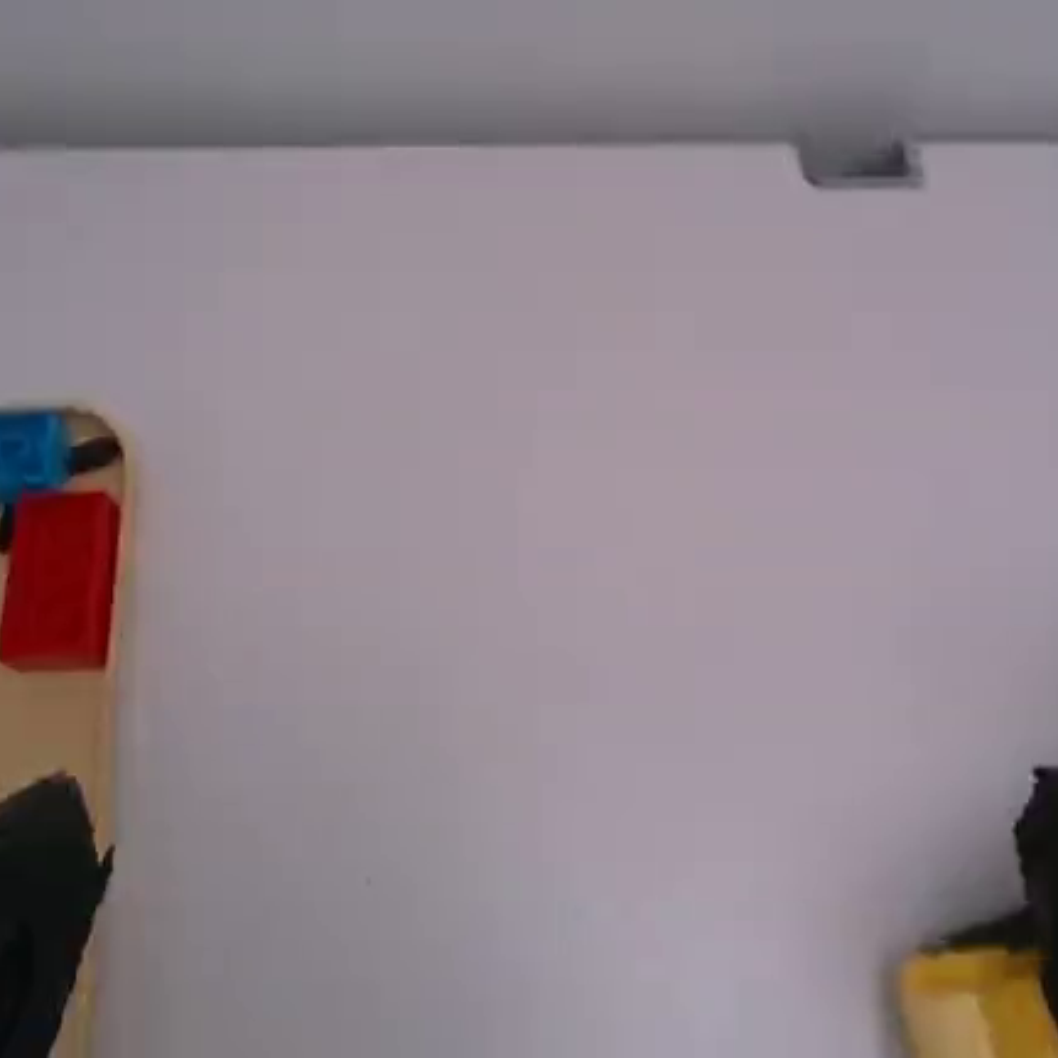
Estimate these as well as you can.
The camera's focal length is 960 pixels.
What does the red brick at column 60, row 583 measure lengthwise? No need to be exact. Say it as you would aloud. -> seven centimetres
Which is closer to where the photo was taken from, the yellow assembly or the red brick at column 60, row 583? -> the yellow assembly
